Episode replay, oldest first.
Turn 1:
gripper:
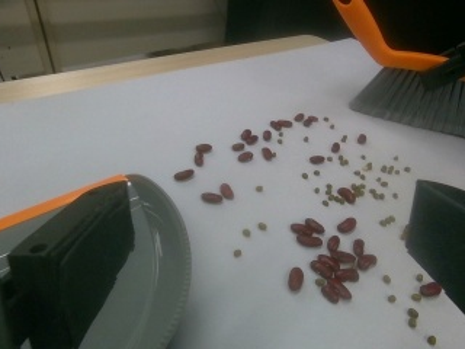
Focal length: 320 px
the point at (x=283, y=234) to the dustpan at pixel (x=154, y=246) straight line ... 3 inches.
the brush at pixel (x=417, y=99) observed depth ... 16 inches.
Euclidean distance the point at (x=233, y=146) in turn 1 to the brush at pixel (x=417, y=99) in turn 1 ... 11 inches.
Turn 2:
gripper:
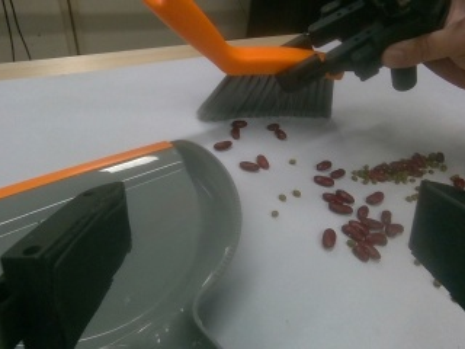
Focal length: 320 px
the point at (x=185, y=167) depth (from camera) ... 9 inches.
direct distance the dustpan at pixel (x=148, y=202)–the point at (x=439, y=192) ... 7 inches.
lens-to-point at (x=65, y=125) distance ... 11 inches.
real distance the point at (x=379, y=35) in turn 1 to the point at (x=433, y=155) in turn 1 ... 5 inches.
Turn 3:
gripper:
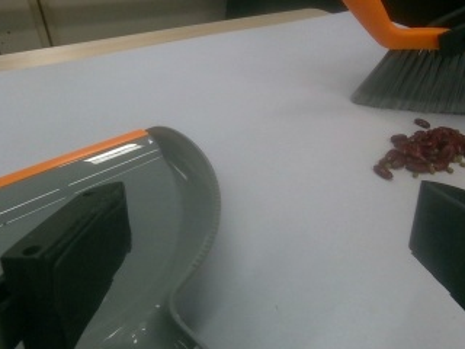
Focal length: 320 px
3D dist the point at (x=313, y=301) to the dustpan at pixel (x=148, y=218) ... 4 inches.
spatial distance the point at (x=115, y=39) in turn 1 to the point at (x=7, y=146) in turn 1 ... 51 inches.
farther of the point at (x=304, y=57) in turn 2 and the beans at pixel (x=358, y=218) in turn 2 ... The point at (x=304, y=57) in turn 2.
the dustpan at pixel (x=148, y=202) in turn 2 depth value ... 8 inches.
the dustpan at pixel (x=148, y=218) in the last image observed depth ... 7 inches.
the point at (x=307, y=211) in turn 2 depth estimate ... 9 inches.
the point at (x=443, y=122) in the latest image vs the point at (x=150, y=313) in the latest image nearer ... The point at (x=150, y=313) in the latest image.
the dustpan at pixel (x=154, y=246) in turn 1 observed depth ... 8 inches.
